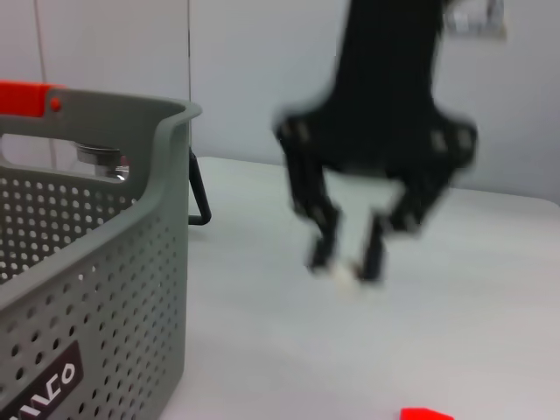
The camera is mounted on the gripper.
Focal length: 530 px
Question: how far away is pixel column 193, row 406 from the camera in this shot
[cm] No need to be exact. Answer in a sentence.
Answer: Pixel column 193, row 406 has a depth from the camera of 35 centimeters.

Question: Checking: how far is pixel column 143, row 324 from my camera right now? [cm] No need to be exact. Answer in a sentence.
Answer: From the lens, pixel column 143, row 324 is about 29 centimeters away.

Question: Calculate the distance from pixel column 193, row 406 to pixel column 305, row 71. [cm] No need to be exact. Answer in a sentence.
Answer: In the real scene, pixel column 193, row 406 and pixel column 305, row 71 are separated by 62 centimeters, point to point.

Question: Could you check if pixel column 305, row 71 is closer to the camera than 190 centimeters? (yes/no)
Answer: yes

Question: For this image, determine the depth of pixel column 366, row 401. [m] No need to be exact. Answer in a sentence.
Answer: The estimated depth of pixel column 366, row 401 from the camera is 0.37 meters.

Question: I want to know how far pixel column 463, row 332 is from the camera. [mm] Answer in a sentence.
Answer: Seen from the camera, pixel column 463, row 332 lies at a depth of 450 millimeters.

